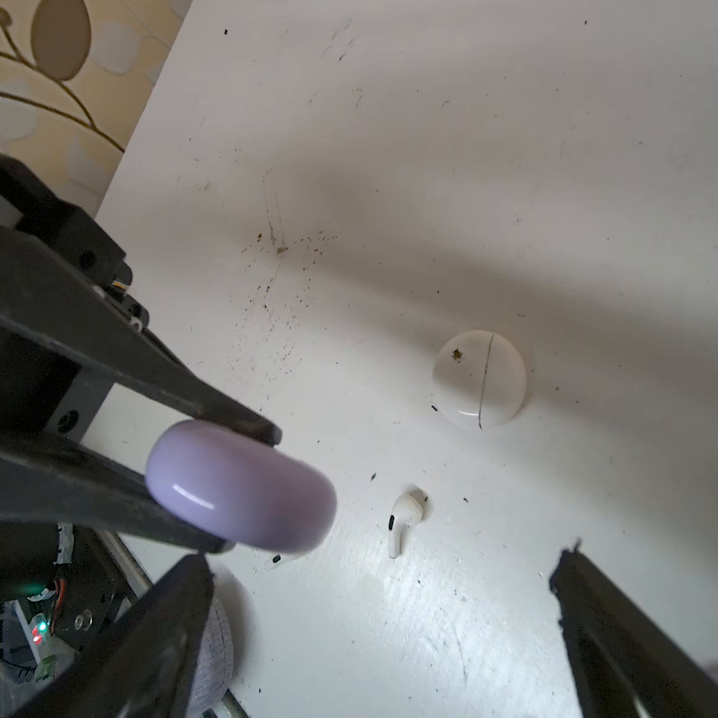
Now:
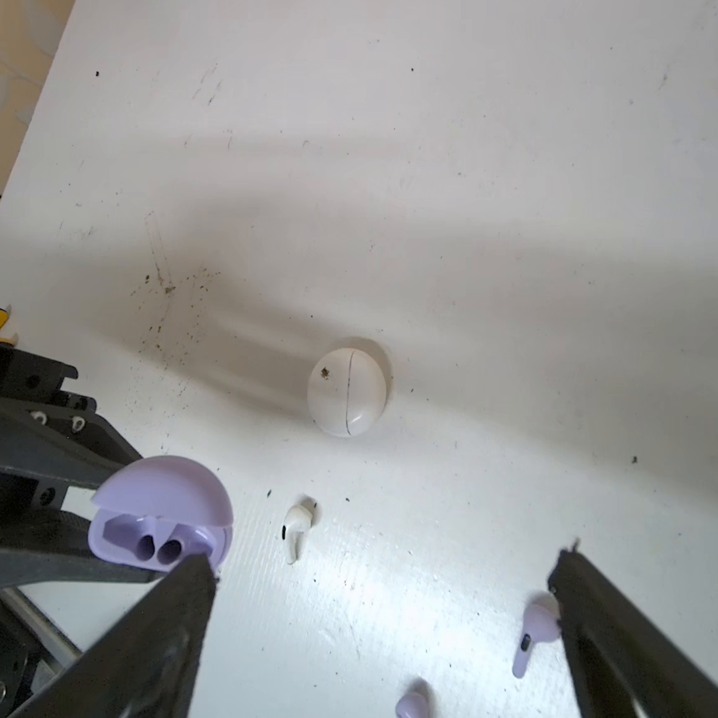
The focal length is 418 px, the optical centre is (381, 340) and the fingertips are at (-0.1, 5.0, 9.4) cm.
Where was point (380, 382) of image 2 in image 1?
[521, 375]
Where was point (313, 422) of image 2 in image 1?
[434, 407]
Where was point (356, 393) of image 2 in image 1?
[492, 383]
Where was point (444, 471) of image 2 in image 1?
[591, 488]
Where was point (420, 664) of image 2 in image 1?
[544, 706]
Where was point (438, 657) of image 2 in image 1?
[567, 704]
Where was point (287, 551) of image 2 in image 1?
[391, 543]
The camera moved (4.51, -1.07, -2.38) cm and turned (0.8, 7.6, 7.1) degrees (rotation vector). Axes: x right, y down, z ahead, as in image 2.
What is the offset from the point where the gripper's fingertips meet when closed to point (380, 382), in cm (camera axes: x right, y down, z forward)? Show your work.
Match in image 1: (521, 375)
Lens distortion: small
Corrected for the turn = (521, 375) rotated by (-0.8, -7.6, -7.1) degrees = (465, 366)
Parallax in x = 465 − 380 = 85 px
Pixels from centre = 465 − 381 = 84 px
Depth = (focal length × move right − pixels from centre × move ahead) ÷ parallax = (418 × 4.51 − 84 × (-2.38)) ÷ 85 = (1885.18 − (-199.92)) ÷ 85 = 2085.1 ÷ 85 = 24.5 cm
Right of the camera ≈ 0.0 cm
Down from the camera ≈ 2.3 cm
Offset = (right, down, depth) − fingertips = (0.0, 2.3, 24.5) − (-0.1, 5.0, 9.4) = (0.1, -2.7, 15.1) cm
Between the fingers? no
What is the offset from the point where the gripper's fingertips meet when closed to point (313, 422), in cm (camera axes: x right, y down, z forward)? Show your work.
Match in image 1: (434, 407)
Lens distortion: small
Corrected for the turn = (434, 407) rotated by (-0.8, -7.6, -7.1) degrees = (387, 409)
Parallax in x = 387 − 313 = 74 px
Pixels from centre = 387 − 381 = 6 px
Depth = (focal length × move right − pixels from centre × move ahead) ÷ parallax = (418 × 4.51 − 6 × (-2.38)) ÷ 74 = (1885.18 − (-14.28)) ÷ 74 = 1899.46 ÷ 74 = 25.7 cm
Right of the camera ≈ -4.2 cm
Down from the camera ≈ 4.7 cm
Offset = (right, down, depth) − fingertips = (-4.2, 4.7, 25.7) − (-0.1, 5.0, 9.4) = (-4.1, -0.3, 16.3) cm
Between the fingers? no
